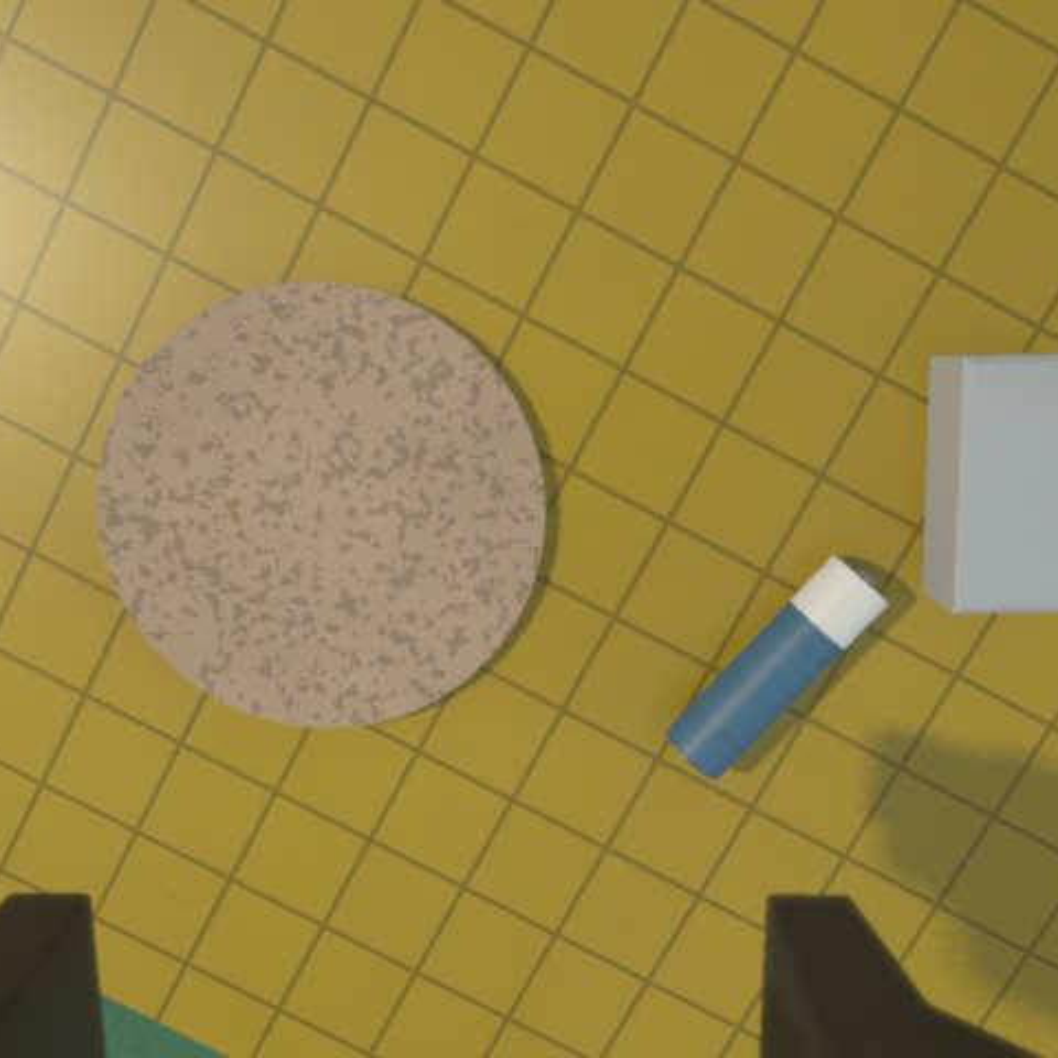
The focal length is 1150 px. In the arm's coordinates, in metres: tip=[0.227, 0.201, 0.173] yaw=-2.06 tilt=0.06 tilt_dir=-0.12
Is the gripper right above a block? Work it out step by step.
Block: pixel (1010, 481)
Spot straight below the gripper: (506, 621)
Error right in the image ≈ 0.093 m
Error up in the image ≈ 0.031 m
Image right, in the arm's axes = (cos(yaw), sin(yaw)) = (cos(-2.06), sin(-2.06)) = (-0.470, -0.883)
Image up, in the arm's axes = (-sin(yaw), cos(yaw)) = (0.883, -0.470)
Move = error right × image right + error up × image up = 0.093 × (-0.470, -0.883) + 0.031 × (0.883, -0.470) = (-0.016, -0.097) m
Goal = tip + move = (0.227, 0.201) + (-0.016, -0.097) = (0.211, 0.104) m
Length of the move = √((-0.016)² + (-0.097)²) = 0.098 m
Lined up (within 0.02 m)? 0.098 ≥ 0.02, so no
